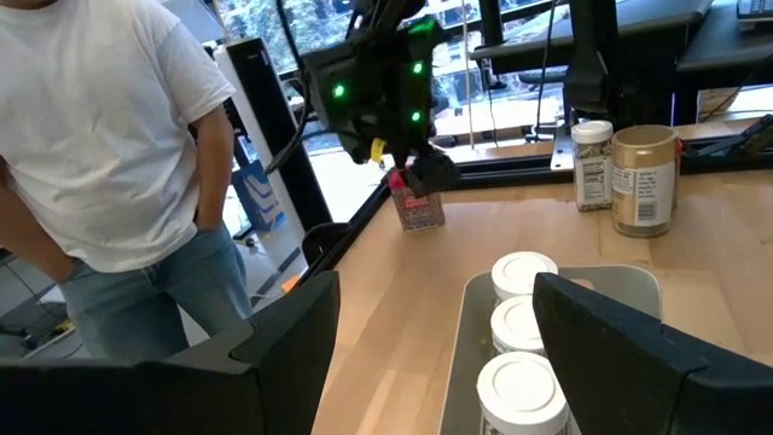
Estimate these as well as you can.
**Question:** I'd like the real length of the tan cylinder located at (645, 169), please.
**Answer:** roughly 12.0 centimetres

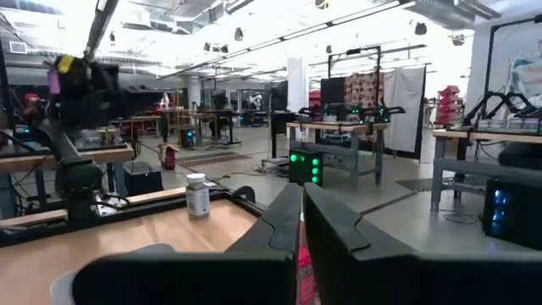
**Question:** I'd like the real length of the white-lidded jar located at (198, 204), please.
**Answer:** roughly 11.6 centimetres

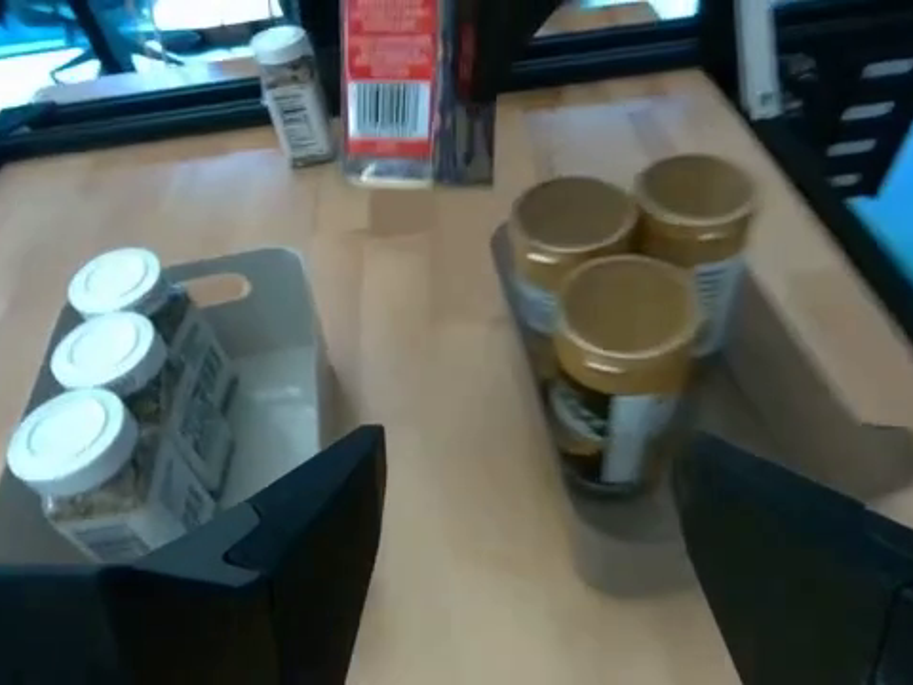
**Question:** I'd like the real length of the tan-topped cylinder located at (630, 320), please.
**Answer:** roughly 10.8 centimetres

